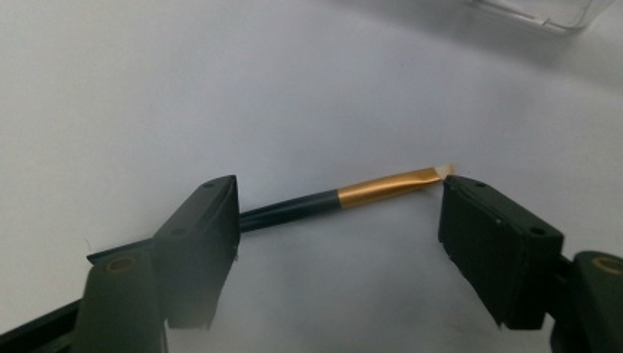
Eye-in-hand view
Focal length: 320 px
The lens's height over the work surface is 120 millimeters.
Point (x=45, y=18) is 0 millimeters above the work surface.
